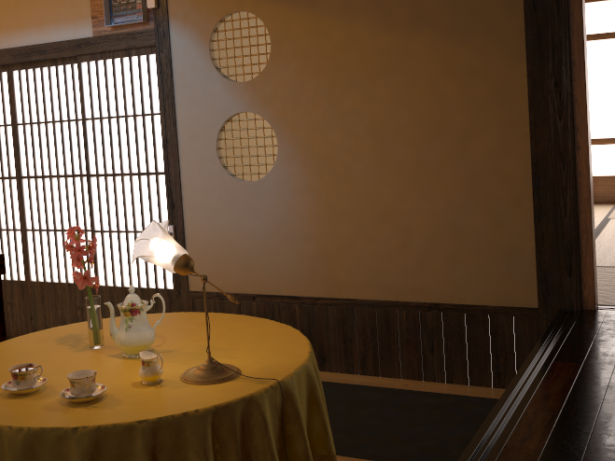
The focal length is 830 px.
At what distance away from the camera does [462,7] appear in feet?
13.9

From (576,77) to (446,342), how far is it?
1543mm

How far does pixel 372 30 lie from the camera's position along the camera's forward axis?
4472 mm

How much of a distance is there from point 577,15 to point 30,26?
140 inches

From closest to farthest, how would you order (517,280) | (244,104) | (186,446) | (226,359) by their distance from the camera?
(186,446)
(226,359)
(517,280)
(244,104)

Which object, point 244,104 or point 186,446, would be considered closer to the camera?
point 186,446

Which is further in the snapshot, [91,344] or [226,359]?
[91,344]

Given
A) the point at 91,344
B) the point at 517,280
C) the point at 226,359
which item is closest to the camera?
the point at 226,359

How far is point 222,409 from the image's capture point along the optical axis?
7.98 ft

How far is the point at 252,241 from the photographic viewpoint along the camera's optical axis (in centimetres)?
501

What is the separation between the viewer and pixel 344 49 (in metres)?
4.56

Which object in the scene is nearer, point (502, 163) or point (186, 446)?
point (186, 446)

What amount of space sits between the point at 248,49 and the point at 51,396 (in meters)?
4.01

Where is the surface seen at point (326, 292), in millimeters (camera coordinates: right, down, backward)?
(106, 357, -4845)

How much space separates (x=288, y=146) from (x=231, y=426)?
2.58 meters

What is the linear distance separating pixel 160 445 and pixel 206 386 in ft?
0.92

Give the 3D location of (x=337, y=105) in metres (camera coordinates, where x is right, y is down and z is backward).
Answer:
(0.17, -0.70, -4.63)

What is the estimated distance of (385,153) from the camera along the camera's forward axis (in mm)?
4554

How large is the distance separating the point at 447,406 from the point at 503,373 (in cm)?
41

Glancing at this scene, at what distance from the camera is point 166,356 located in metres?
2.94

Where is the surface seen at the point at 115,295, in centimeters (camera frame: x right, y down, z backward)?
(-129, 44, -555)

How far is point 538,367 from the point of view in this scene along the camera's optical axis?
11.3 feet

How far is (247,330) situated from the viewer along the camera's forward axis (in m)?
3.22
